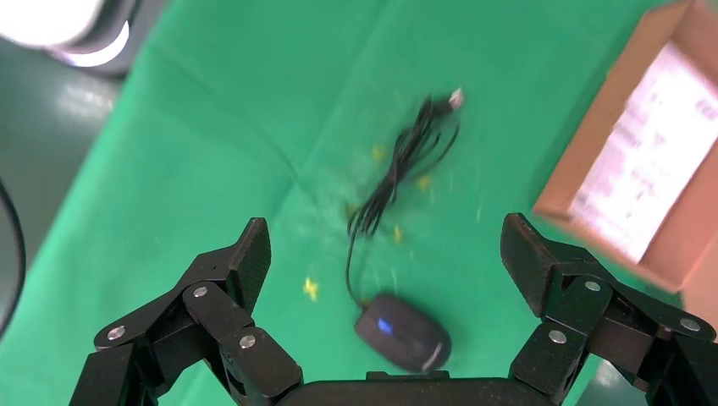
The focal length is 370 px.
Width of the black mouse @ [402, 333] please. (Unit: metres) No need to be exact. Format: JSON
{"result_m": 0.06}

